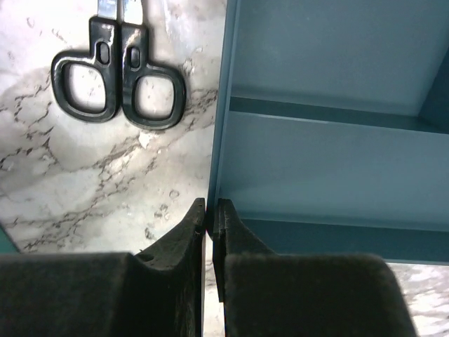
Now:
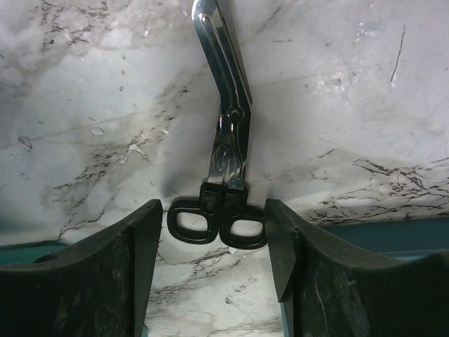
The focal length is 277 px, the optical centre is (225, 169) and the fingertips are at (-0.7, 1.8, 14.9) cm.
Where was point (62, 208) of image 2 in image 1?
out of view
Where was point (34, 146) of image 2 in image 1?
out of view
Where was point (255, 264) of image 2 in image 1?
[174, 165]
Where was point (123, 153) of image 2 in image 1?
out of view
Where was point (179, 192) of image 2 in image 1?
[66, 38]
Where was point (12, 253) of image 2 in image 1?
out of view
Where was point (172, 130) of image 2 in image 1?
out of view
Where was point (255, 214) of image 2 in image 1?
[163, 66]
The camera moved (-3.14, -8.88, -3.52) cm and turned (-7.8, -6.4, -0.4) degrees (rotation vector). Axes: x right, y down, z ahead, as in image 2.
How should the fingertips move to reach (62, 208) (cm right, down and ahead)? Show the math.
In image 1: out of view, so can't triangulate
Depth by eye ~ 16.9 cm
Right of the camera ~ -10.1 cm
Down from the camera ~ 2.4 cm
Offset = (right, down, depth) - fingertips = (-10.1, 2.4, 16.9) - (-0.7, 1.8, 14.9) = (-9.4, 0.6, 2.0) cm
Between the fingers? no
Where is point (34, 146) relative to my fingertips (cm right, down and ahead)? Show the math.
In image 1: out of view, so can't triangulate
Depth by eye ~ 14.3 cm
Right of the camera = (x - centre x) * depth / focal length = (34 - 225) * 14.3 / 277 = -9.9 cm
Down from the camera = (y - centre y) * depth / focal length = (146 - 169) * 14.3 / 277 = -1.2 cm
Offset = (right, down, depth) - fingertips = (-9.9, -1.2, 14.3) - (-0.7, 1.8, 14.9) = (-9.2, -3.0, -0.6) cm
Between the fingers? no
